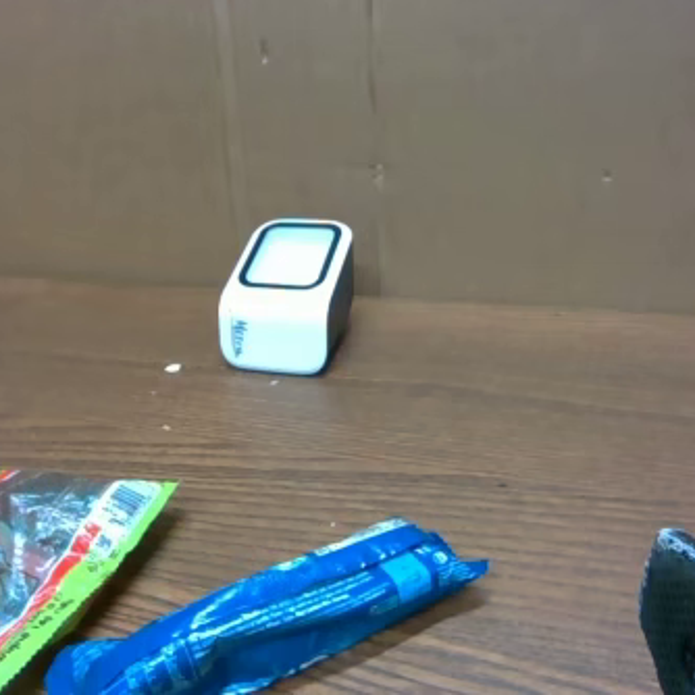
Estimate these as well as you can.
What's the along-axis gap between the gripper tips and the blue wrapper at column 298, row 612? ~12.8 cm
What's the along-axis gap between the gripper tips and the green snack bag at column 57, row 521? ~20.2 cm
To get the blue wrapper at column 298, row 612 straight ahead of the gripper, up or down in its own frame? down
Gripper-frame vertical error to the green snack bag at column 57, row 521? 17.0 cm down
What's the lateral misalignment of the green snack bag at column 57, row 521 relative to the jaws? 13.4 cm to the left
